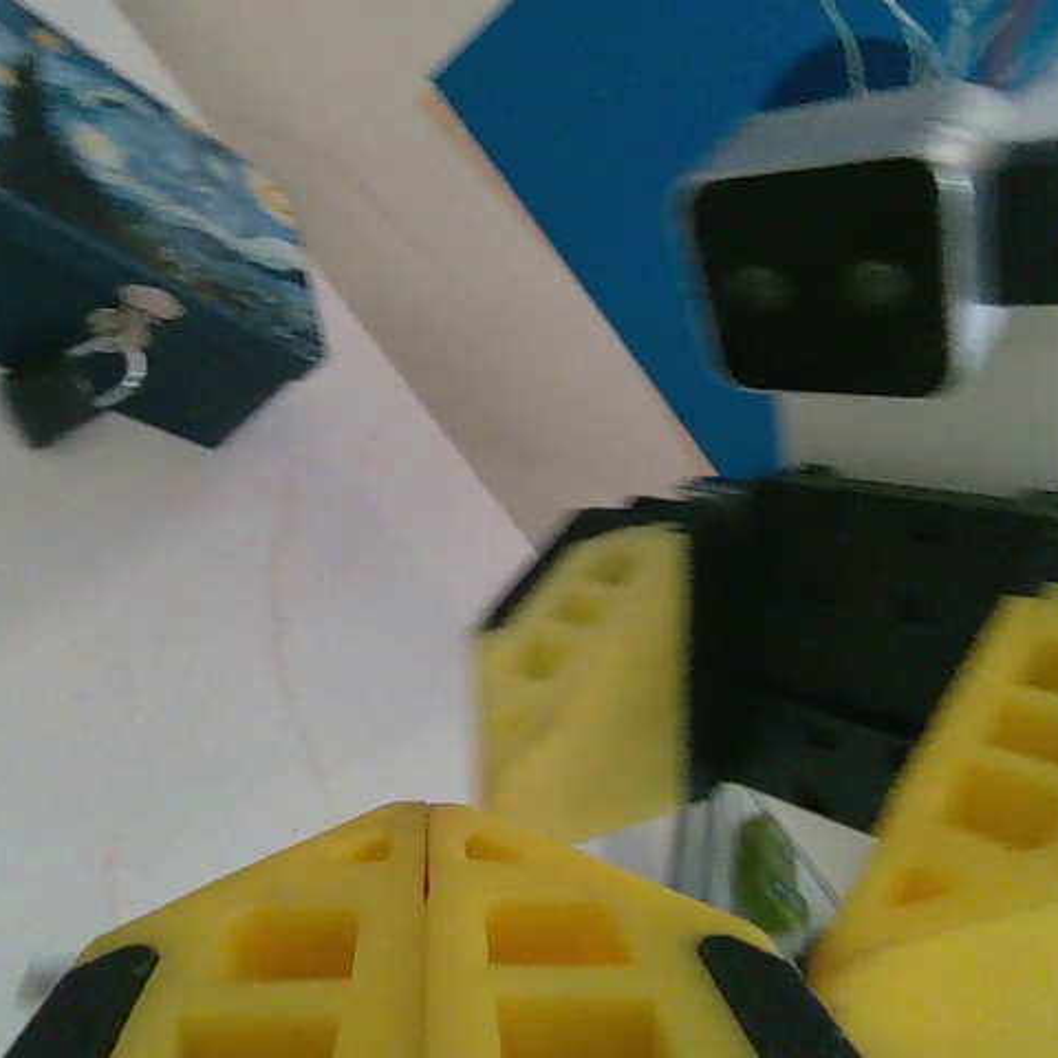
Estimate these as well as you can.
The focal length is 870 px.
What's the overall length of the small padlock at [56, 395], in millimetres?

Somewhere around 55 mm.

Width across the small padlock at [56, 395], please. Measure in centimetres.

About 2.7 cm, judging by the image.

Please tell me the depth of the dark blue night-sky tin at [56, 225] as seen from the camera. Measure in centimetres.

It's 29.5 cm away.

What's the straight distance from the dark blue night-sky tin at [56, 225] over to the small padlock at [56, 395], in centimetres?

Somewhere around 6.5 cm.

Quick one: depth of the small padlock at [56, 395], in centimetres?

That's 32.9 cm.

